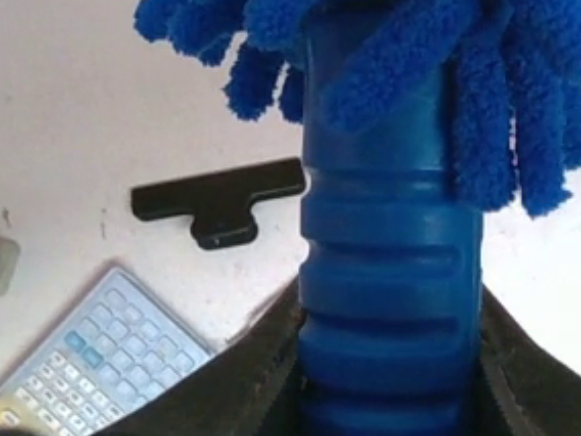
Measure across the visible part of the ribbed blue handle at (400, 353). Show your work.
True span: about 2.3 cm
Endpoints: (301, 351), (475, 355)
Span in the image = sqrt((475 - 301)^2 + (355 - 351)^2) = 174 px
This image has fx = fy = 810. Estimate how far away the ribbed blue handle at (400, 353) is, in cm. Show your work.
Depth = focal length * true span / span in the image = 810 * 2.3 / 174 = 10.7 cm
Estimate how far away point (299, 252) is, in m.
0.473
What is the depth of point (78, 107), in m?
0.477
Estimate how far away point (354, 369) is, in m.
0.105
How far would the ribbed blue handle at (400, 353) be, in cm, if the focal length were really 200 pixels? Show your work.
Depth = focal length * true span / span in the image = 200 * 2.3 / 174 = 2.6 cm
